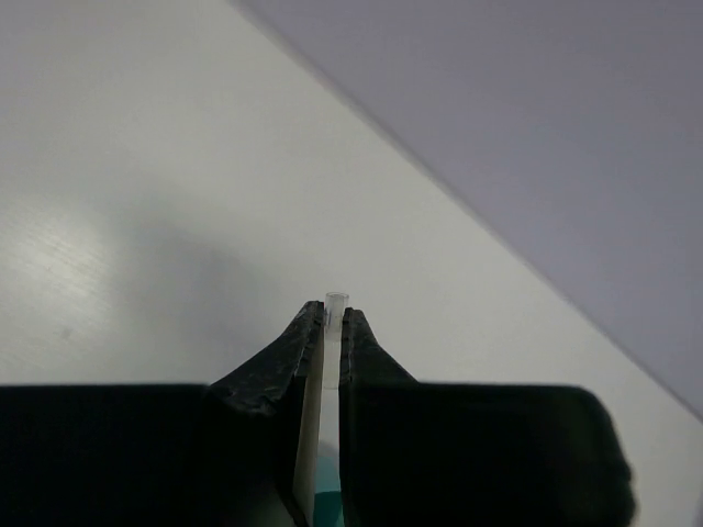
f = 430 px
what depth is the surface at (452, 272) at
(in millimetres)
About 464 millimetres
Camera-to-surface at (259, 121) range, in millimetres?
About 365 millimetres
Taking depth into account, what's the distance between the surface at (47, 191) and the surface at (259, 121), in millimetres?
About 166 millimetres
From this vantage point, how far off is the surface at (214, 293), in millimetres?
About 348 millimetres
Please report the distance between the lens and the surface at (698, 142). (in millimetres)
About 266 millimetres
